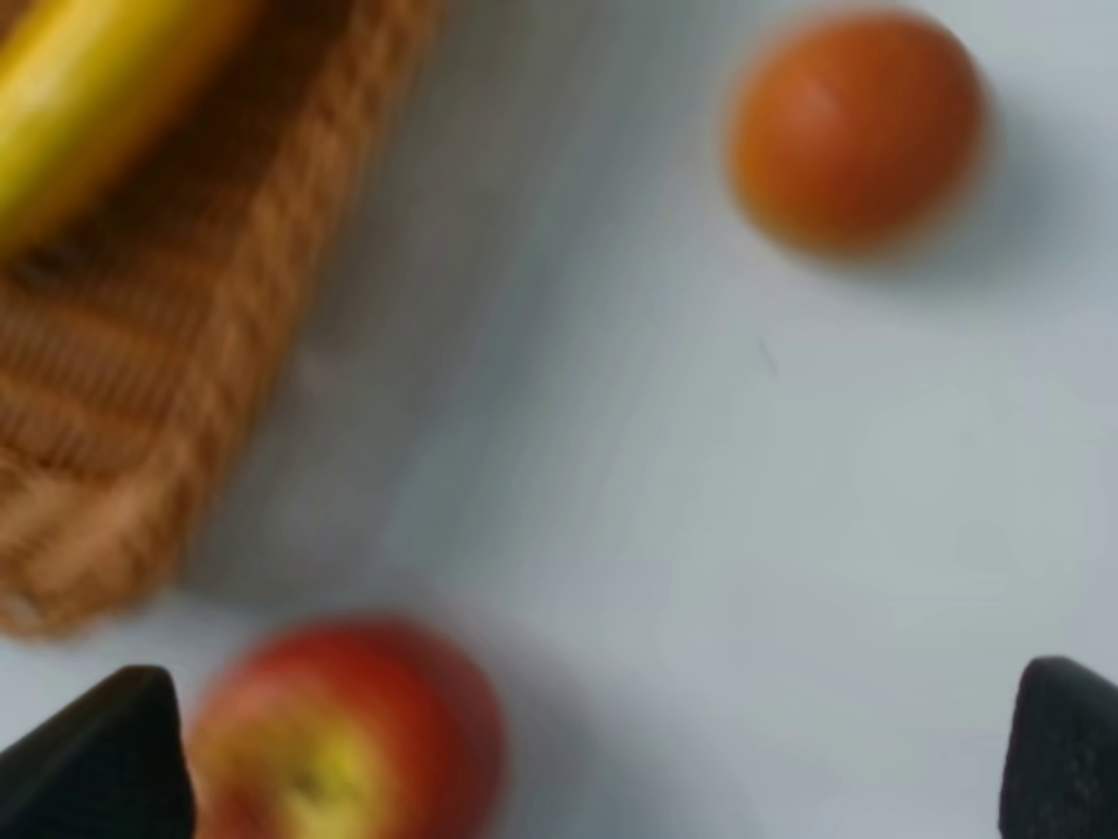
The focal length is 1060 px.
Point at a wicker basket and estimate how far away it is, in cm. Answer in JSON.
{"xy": [173, 385], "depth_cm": 30.9}
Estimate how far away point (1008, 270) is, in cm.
30.7
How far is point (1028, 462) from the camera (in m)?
0.304
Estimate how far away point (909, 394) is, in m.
0.308
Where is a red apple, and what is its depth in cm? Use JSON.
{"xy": [339, 734], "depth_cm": 24.9}
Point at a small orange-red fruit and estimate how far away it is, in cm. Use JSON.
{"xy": [855, 124], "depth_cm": 26.6}
